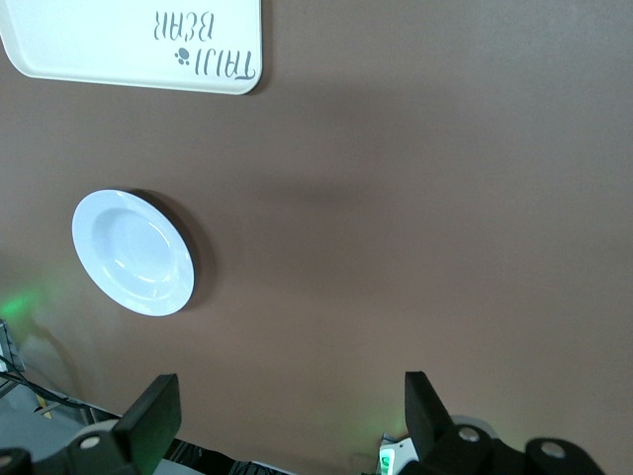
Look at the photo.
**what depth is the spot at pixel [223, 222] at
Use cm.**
56

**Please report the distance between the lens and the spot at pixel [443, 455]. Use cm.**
9

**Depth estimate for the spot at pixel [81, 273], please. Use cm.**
71

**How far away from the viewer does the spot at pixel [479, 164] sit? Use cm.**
42

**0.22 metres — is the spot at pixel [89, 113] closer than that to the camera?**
Nope

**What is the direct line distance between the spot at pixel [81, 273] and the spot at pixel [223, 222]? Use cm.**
35

